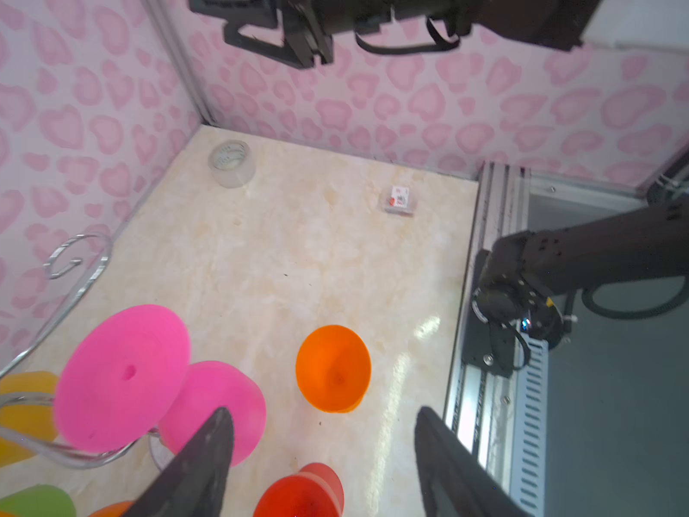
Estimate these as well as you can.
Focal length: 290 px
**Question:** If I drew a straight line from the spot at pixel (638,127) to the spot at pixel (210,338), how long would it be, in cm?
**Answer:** Approximately 80.2 centimeters.

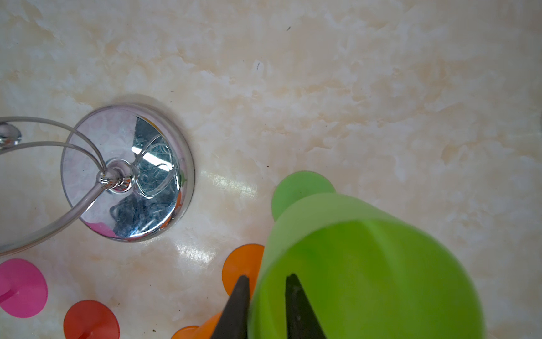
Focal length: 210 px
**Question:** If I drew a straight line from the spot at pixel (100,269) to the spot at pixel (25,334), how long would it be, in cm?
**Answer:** Approximately 14.3 centimeters.

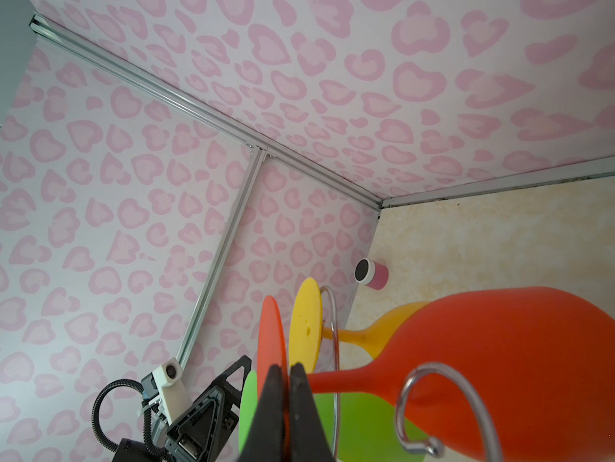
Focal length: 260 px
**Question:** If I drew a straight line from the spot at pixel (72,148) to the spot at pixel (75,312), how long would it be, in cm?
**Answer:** Approximately 36.8 centimeters.

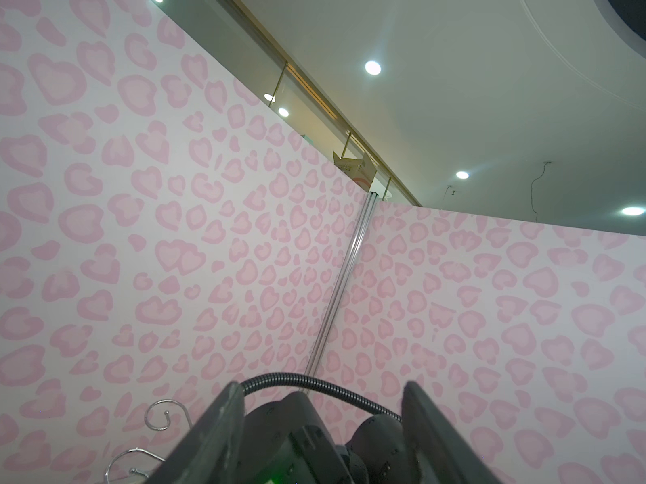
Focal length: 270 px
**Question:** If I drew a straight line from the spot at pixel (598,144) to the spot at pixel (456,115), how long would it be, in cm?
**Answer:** Approximately 91.8 centimeters.

